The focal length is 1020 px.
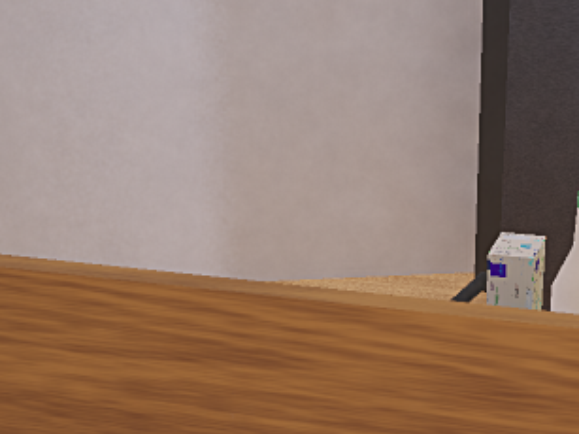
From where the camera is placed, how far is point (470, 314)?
0.547m

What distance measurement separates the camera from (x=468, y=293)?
4.893 feet

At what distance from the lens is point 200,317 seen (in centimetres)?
60.5

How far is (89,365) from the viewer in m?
0.643

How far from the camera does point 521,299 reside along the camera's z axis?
53.28 inches

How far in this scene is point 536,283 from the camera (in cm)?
137.1
